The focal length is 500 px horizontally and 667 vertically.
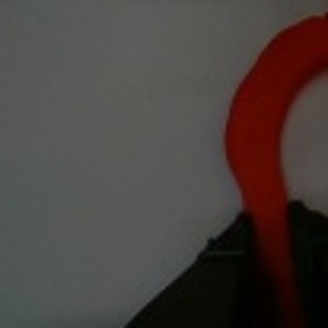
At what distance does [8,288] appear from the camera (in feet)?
0.51

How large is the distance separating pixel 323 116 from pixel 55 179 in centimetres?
8.2

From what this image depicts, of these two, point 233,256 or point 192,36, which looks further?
point 192,36

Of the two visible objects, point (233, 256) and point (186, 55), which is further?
point (186, 55)

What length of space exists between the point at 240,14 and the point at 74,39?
54 millimetres

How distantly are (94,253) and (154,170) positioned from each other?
25 mm

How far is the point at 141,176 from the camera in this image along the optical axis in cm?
15.4

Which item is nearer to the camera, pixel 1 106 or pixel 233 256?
pixel 233 256

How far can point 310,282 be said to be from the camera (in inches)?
4.55

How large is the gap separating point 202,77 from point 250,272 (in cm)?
5.3

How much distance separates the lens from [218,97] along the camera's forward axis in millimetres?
155

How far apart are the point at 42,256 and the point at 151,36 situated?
6.0cm

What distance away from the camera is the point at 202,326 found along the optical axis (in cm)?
8.8

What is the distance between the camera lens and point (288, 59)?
0.475ft

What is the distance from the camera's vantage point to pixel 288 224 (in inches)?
5.33

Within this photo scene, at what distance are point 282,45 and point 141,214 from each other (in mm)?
56

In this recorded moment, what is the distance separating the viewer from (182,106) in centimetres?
15.6

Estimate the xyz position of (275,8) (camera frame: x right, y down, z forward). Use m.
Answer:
(0.036, -0.038, 0.158)

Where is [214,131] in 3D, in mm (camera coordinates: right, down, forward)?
(16, -7, 153)

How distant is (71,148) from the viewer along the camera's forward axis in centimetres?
16.0

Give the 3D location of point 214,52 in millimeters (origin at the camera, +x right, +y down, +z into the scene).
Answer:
(16, -27, 158)
